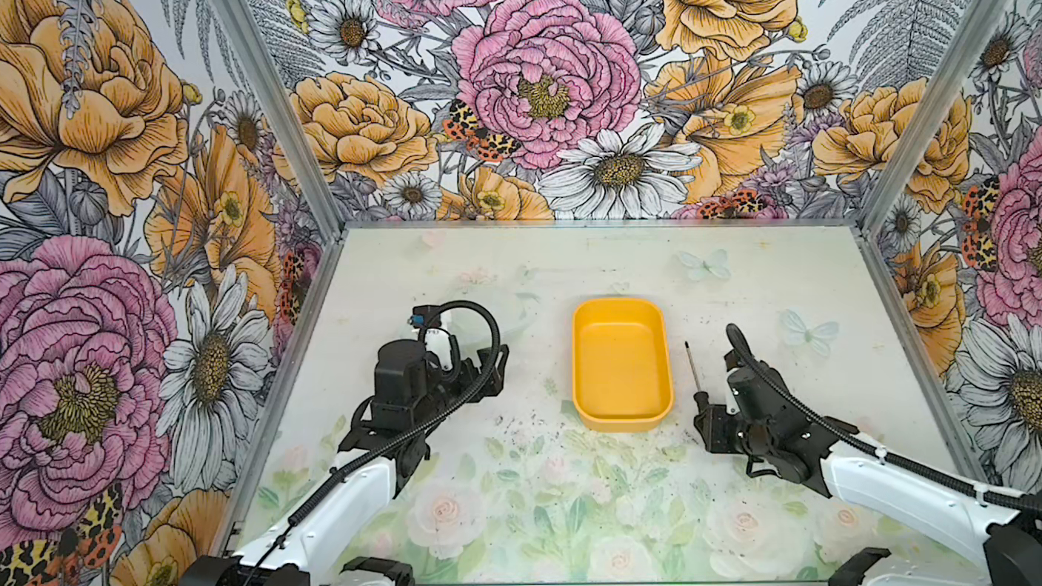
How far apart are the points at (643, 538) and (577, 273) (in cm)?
51.6
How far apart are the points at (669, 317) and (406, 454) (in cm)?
58.7
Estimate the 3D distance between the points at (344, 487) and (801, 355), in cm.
79.6
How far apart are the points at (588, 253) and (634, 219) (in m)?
0.161
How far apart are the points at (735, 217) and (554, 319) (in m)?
0.499
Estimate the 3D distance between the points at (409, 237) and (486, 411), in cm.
47.2
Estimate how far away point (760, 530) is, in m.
0.841
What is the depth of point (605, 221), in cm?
128.7
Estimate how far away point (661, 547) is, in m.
0.821
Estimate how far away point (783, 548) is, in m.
0.817
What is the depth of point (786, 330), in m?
1.063
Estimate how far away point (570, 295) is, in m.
1.111
